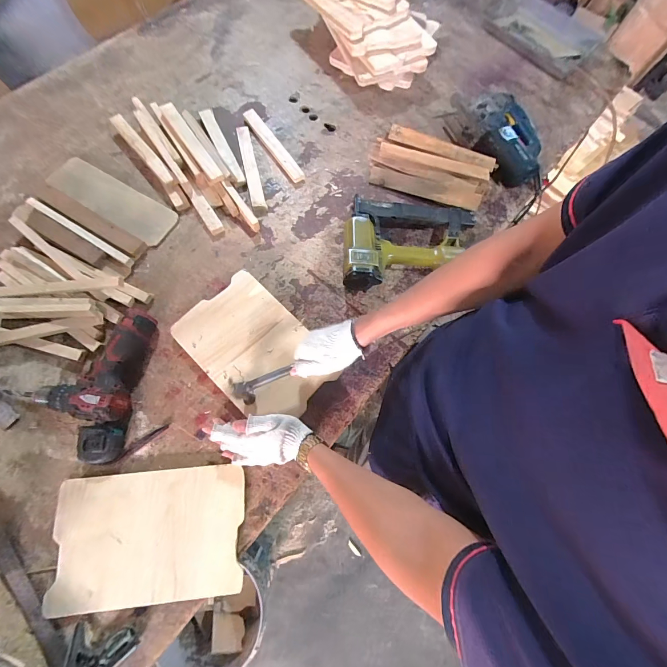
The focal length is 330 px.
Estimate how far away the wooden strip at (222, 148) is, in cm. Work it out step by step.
Edges: (204, 110), (241, 186)
Physical span: about 19.7 cm
Span in pixels = sqrt((241 - 204)^2 + (186 - 110)^2) = 85 px
Distance from the camera = focal length * physical span / span in pixels = 330 * 19.7 / 85 = 76.5 cm
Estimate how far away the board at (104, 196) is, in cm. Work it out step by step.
Edges: (59, 167), (168, 233)
Physical span: about 27.3 cm
Span in pixels = sqrt((168 - 59)^2 + (233 - 167)^2) = 127 px
Distance from the camera = focal length * physical span / span in pixels = 330 * 27.3 / 127 = 70.9 cm
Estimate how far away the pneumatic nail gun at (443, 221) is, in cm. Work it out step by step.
Edges: (344, 226), (473, 226)
Physical span: about 26.9 cm
Span in pixels = 473 - 344 = 129 px
Distance from the camera = focal length * physical span / span in pixels = 330 * 26.9 / 129 = 68.8 cm
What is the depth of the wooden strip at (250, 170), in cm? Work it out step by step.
Edges: (241, 126), (261, 214)
Physical span: about 20.9 cm
Span in pixels = sqrt((261 - 241)^2 + (214 - 126)^2) = 90 px
Distance from the camera = focal length * physical span / span in pixels = 330 * 20.9 / 90 = 76.6 cm
